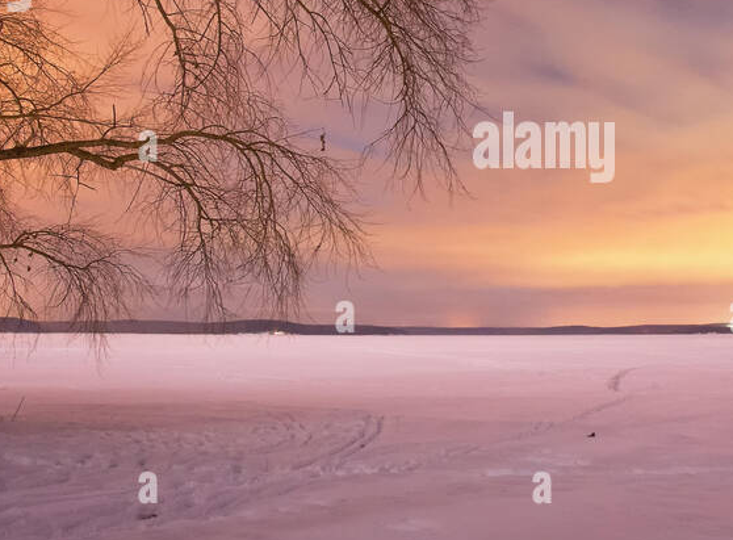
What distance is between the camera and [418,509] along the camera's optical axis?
633 cm

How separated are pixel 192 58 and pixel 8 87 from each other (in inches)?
105

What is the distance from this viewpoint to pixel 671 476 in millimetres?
7326

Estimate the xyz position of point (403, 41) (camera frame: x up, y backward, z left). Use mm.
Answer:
(2441, -8890, -420)

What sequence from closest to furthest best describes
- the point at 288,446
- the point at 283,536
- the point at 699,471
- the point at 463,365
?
the point at 283,536
the point at 699,471
the point at 288,446
the point at 463,365

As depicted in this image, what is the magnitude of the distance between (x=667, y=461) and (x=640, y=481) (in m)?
1.11

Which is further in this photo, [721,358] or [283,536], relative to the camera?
[721,358]

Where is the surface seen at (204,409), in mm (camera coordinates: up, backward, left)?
(-1974, -13020, 2209)

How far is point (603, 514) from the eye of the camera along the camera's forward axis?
234 inches

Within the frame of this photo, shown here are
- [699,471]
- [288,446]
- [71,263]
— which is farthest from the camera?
[71,263]

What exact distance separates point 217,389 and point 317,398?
3.06m

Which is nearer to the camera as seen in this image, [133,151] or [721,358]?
[133,151]

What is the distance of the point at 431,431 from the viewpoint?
10.5 meters

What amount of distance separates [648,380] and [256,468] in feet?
44.5

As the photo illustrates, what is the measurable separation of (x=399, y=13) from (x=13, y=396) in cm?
983

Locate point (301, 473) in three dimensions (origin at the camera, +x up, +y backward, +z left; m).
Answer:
(-1.78, -7.83, 0.51)

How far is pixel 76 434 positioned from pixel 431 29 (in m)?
5.74

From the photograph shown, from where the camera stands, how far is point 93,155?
32.6 feet

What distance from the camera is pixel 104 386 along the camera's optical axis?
18569 millimetres

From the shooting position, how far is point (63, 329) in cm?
1107

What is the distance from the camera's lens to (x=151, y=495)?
694 cm

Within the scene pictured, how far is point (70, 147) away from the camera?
986cm
